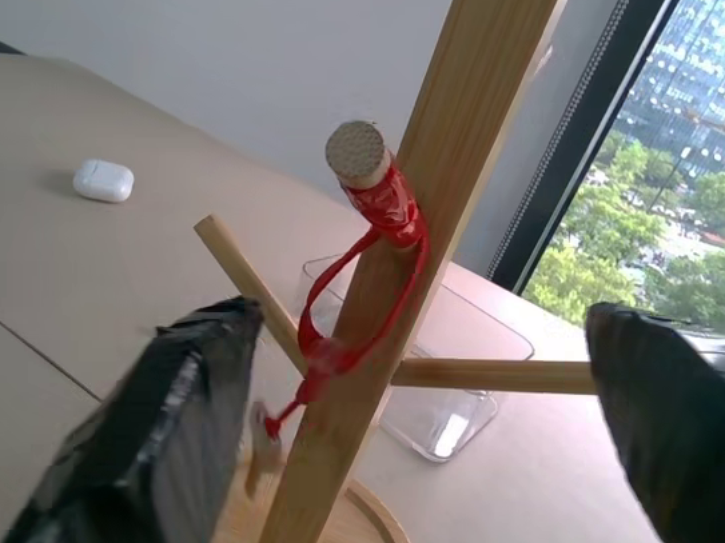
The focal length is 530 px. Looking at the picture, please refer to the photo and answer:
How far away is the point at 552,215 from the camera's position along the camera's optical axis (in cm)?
76.9

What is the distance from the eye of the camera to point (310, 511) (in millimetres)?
197

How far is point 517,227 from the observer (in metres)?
0.780

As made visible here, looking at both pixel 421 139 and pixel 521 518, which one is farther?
pixel 521 518

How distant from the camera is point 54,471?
0.061 metres

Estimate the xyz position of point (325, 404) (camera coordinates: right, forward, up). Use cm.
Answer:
(-1.2, 16.5, -4.2)

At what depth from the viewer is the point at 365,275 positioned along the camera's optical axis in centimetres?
13.5

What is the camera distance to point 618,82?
27.14 inches

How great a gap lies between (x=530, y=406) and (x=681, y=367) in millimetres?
341

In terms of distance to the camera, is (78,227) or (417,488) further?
(78,227)

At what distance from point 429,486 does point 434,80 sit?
24.0 cm

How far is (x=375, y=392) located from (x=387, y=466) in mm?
161

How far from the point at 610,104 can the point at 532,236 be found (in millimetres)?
207

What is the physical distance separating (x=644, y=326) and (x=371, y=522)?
0.677 feet

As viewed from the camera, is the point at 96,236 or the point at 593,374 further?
the point at 96,236

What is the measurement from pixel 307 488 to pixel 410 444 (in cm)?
13.9

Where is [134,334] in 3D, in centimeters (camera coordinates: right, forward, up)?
(-14.0, 32.1, -3.9)

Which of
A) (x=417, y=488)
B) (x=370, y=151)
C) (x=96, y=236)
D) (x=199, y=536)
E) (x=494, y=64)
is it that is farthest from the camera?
(x=96, y=236)

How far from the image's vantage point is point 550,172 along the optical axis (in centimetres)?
74.7

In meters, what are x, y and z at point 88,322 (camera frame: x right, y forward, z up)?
(-0.166, 0.318, -0.031)

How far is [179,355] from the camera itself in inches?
2.82

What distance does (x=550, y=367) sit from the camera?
13.7cm

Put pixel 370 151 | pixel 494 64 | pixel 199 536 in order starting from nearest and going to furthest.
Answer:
pixel 199 536 → pixel 370 151 → pixel 494 64
